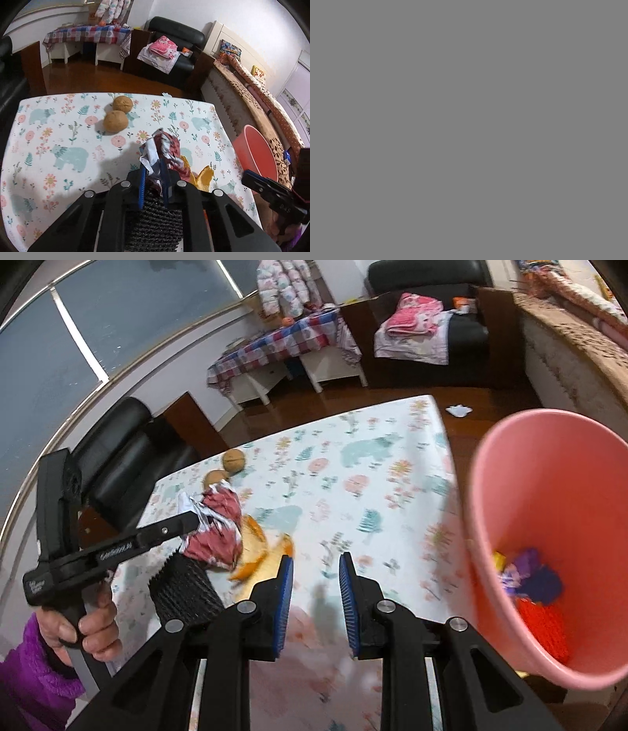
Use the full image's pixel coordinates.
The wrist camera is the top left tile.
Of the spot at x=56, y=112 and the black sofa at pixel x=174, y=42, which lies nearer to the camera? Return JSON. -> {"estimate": "spot at x=56, y=112"}
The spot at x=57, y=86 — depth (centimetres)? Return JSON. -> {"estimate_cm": 86.5}
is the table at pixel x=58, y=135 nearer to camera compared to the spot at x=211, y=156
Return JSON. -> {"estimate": true}
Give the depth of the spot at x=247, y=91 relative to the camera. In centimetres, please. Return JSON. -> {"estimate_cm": 74.4}
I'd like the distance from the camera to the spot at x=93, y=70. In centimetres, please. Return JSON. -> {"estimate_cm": 116.8}
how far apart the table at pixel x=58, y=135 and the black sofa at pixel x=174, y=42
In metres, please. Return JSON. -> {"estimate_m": 1.633}
